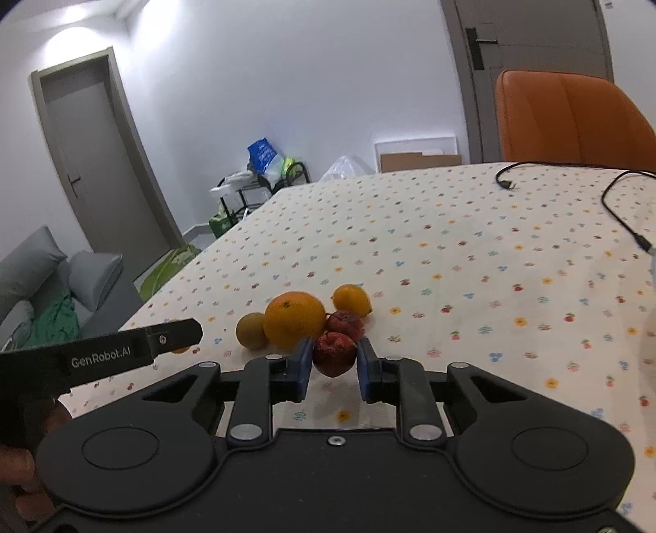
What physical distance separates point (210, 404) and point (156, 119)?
274.0cm

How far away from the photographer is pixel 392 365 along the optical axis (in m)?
0.099

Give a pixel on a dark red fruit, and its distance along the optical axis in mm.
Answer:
(333,353), 129 mm

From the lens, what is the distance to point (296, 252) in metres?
0.322

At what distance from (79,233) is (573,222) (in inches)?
104.19

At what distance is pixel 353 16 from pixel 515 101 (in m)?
1.297

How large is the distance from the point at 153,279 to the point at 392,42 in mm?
2324

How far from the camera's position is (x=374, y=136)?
156.1 centimetres

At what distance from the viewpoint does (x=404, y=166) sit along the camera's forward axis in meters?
1.534

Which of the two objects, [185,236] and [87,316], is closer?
[87,316]

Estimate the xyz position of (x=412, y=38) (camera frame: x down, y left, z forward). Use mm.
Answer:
(-1149, -370, 1162)

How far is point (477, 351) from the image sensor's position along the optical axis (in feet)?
0.537

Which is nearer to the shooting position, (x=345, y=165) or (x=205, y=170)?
(x=345, y=165)

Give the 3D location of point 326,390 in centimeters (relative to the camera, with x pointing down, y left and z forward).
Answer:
(7.0, 0.6, 17.1)

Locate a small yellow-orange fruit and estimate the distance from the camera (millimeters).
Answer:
[351,299], 207 millimeters

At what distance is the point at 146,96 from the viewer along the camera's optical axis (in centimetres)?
188.4

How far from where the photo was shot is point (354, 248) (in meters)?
0.297

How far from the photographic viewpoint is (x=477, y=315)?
18.7 cm

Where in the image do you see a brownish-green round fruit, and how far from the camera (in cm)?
[253, 330], 20.6 cm
